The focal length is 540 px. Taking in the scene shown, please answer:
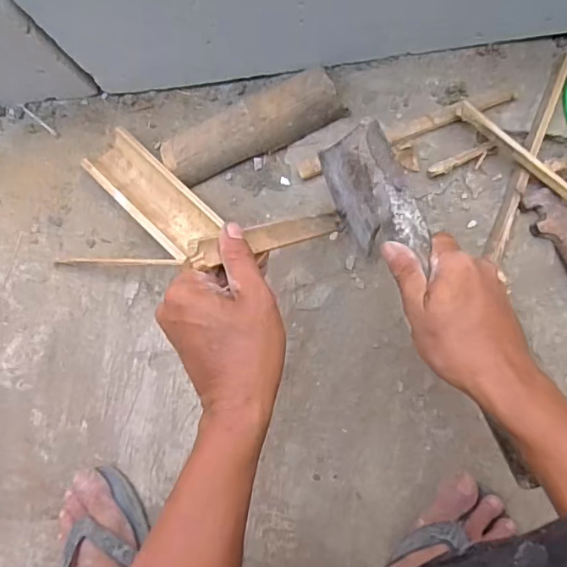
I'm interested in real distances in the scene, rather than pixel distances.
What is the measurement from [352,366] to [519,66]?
35.3cm

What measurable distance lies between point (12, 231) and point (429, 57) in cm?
50.8

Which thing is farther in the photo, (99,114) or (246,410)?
(99,114)

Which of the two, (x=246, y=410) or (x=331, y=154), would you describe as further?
(x=331, y=154)

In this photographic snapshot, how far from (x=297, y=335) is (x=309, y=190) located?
0.502 ft

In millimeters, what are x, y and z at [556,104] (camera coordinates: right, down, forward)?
(274, -180, 544)

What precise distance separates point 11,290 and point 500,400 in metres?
0.544

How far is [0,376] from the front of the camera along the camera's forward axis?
627 millimetres

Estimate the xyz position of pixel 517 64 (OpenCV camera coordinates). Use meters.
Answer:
(0.241, -0.225, 0.558)

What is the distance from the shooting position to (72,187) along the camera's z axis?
627 mm

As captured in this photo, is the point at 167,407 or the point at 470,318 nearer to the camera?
the point at 470,318

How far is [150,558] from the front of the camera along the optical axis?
0.299m

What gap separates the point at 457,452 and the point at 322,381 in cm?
14.9

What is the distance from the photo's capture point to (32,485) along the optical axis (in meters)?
0.610

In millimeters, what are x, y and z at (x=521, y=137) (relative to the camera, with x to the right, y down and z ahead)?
(243, -149, 553)

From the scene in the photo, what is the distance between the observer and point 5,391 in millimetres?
623

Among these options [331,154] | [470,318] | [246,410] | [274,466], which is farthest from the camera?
[274,466]

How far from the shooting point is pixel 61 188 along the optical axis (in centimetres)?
62.8

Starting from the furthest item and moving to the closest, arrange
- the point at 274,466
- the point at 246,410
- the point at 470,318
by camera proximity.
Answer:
the point at 274,466 > the point at 470,318 > the point at 246,410

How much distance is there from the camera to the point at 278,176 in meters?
0.590

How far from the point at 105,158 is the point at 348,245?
294 mm

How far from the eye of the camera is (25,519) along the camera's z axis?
1.994 ft

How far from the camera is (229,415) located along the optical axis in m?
0.343
